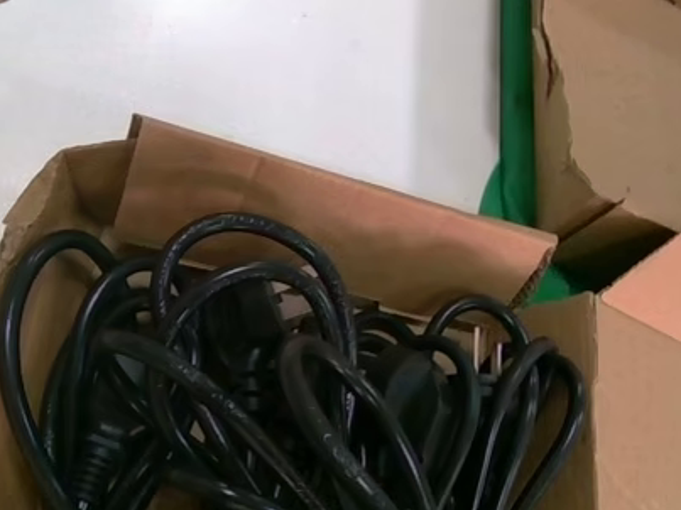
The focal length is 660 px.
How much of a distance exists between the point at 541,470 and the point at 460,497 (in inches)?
1.44

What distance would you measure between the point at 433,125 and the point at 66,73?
18.0cm

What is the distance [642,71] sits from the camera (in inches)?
17.13

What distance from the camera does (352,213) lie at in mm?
256

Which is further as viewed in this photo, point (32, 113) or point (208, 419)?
point (32, 113)

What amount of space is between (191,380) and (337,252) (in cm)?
11.5

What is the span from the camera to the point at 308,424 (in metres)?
0.151

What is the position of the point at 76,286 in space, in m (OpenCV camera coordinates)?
(-0.097, 0.011, 0.236)

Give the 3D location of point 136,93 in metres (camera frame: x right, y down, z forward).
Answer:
(-0.090, -0.071, 0.292)

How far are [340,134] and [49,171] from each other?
5.96 inches

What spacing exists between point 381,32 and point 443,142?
2.75 inches

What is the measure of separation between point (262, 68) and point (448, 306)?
0.146 metres

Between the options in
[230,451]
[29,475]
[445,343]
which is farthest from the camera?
[445,343]

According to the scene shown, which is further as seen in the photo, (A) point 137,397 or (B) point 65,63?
(B) point 65,63

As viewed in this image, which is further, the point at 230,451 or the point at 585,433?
the point at 585,433

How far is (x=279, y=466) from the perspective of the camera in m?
0.159

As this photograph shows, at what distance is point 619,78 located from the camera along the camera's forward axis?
0.423m

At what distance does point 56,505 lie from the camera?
0.187m

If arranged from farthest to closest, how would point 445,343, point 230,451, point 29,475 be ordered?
point 445,343, point 29,475, point 230,451

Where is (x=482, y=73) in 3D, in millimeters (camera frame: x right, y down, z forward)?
(78, -100, 384)

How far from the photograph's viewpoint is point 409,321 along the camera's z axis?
0.978ft

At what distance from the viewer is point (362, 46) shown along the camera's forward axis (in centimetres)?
35.7

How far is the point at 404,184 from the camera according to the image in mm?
330
